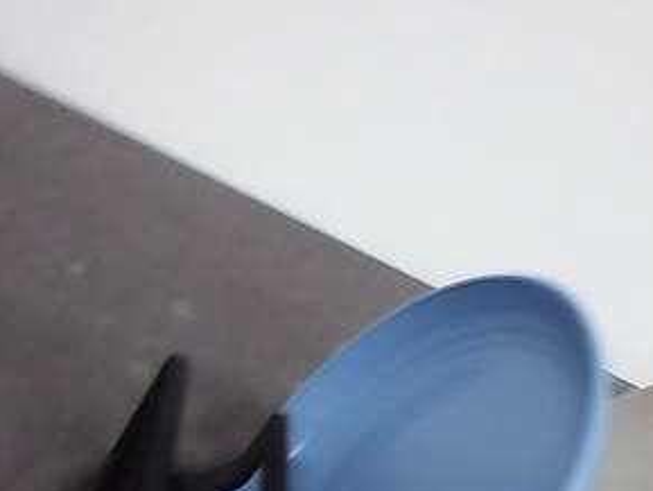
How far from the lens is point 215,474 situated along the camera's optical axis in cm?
45.7

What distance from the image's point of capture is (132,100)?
0.763 meters

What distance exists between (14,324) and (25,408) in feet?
0.201

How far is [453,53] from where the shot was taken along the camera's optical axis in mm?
747

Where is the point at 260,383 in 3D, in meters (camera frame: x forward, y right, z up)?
(0.594, -0.038, -0.080)

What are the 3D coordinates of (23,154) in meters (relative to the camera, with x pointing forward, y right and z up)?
(0.675, -0.189, 0.056)

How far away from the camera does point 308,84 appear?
75.8 centimetres

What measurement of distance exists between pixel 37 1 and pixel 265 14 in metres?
0.151

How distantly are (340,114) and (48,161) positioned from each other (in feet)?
0.690

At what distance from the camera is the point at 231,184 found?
2.601ft

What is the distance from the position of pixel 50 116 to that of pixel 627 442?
1.486 ft

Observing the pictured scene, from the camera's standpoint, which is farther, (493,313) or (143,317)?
(143,317)

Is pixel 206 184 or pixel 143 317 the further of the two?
pixel 206 184

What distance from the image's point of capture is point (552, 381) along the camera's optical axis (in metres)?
0.391

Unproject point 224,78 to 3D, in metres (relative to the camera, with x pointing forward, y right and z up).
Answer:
(0.755, -0.072, 0.119)

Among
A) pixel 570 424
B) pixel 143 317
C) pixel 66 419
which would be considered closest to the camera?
pixel 570 424

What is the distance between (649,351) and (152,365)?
489 mm

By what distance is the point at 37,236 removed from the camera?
60.7cm

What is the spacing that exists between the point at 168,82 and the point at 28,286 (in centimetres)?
24.1

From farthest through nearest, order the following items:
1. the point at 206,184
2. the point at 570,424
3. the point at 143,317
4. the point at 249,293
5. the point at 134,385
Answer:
the point at 206,184 → the point at 249,293 → the point at 143,317 → the point at 134,385 → the point at 570,424

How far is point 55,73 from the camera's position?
2.471 feet

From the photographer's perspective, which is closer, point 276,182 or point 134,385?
point 134,385

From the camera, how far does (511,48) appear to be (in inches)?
29.29
